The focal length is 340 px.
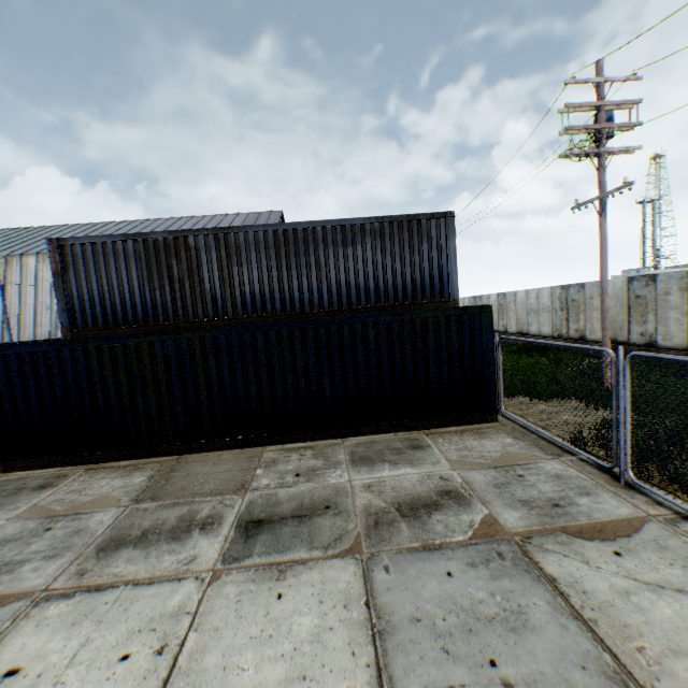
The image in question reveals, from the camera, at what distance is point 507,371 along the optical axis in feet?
46.0

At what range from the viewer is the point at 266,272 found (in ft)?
34.9

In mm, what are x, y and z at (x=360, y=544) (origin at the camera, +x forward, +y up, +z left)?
(4613, -2689, -223)

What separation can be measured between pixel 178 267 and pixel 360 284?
558 cm

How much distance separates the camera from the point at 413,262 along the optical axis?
10.9 meters

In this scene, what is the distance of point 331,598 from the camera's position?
378 cm

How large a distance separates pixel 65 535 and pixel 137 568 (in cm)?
186

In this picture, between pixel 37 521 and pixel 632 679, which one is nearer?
pixel 632 679

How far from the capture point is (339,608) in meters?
3.64

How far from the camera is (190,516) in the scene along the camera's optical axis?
5637 mm

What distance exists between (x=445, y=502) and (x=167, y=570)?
4.03 meters

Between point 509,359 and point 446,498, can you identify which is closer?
point 446,498

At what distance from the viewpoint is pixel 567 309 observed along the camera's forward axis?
1842 centimetres

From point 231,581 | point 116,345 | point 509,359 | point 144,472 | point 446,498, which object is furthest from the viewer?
point 509,359

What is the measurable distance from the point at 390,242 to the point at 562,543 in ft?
28.6

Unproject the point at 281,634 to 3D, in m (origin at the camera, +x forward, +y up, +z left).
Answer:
(3.40, -2.87, 0.62)

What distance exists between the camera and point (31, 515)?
20.0 feet

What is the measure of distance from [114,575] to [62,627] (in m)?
0.72

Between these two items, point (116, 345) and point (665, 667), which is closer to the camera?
point (665, 667)

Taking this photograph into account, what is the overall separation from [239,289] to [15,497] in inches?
271

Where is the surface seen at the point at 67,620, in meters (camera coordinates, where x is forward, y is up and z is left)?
(3.78, -3.04, 3.04)

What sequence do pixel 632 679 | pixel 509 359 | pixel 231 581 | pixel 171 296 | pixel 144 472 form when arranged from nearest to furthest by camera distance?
pixel 632 679 < pixel 231 581 < pixel 144 472 < pixel 171 296 < pixel 509 359

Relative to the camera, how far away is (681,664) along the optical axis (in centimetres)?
283
